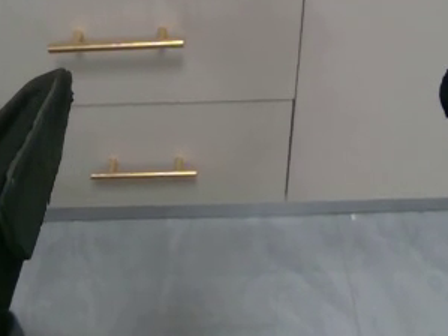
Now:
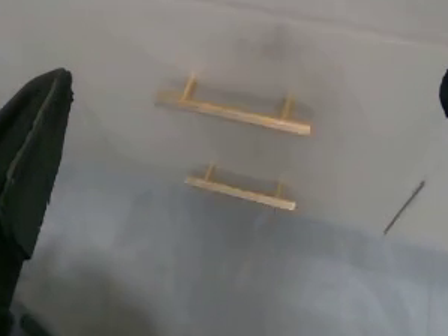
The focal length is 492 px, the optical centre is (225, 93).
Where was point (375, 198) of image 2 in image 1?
[262, 145]
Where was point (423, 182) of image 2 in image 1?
[292, 103]
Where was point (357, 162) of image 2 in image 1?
[235, 98]
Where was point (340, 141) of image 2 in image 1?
[215, 74]
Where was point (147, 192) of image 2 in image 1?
[54, 237]
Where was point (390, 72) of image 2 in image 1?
out of view
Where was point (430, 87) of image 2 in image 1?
out of view
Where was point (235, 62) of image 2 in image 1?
[111, 1]
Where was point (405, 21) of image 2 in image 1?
out of view
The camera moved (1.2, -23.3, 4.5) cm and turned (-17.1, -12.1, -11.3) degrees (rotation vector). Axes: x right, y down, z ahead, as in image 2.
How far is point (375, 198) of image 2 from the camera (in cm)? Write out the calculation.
Same point in image 1: (262, 145)
Lens distortion: small
Without the rotation = (262, 145) rotated by (17.1, 12.1, 11.3) degrees = (374, 14)
Parallax in y = 14 - 198 = -184 px
Pixels from centre = 14 - 93 = -79 px
Depth = (focal length * move down - pixels from centre * move ahead) / parallax = (492 * (-23.3) - (-79) * 4.5) / (-184) = (-11463.6 - (-355.5)) / (-184) = -11108.1 / (-184) = 60.4 cm
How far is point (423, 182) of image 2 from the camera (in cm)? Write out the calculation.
Same point in image 1: (292, 103)
Lens distortion: small
Without the rotation = (292, 103) rotated by (17.1, 12.1, 11.3) degrees = (419, -25)
Parallax in y = -25 - 182 = -207 px
Pixels from centre = -25 - 93 = -118 px
Depth = (focal length * move down - pixels from centre * move ahead) / parallax = (492 * (-23.3) - (-118) * 4.5) / (-207) = (-11463.6 - (-531)) / (-207) = -10932.6 / (-207) = 52.8 cm
